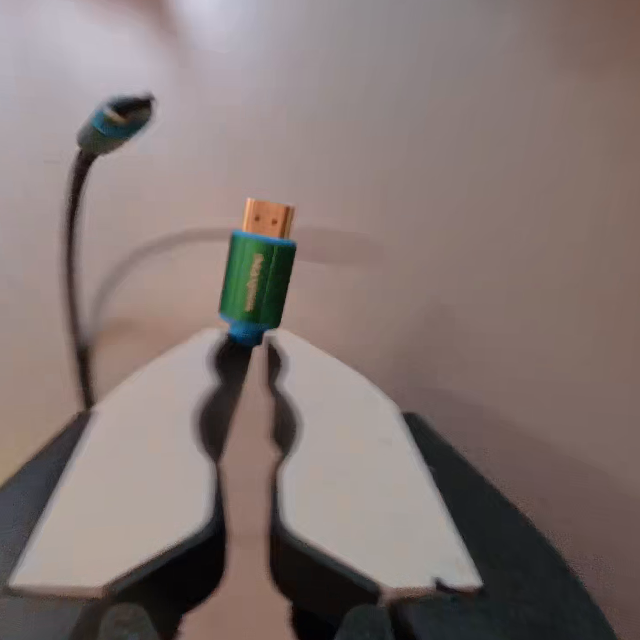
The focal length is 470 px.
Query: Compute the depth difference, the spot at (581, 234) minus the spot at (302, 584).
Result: ~0.139 m
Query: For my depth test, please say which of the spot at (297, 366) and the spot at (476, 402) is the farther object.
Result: the spot at (476, 402)
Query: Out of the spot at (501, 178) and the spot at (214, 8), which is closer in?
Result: the spot at (501, 178)
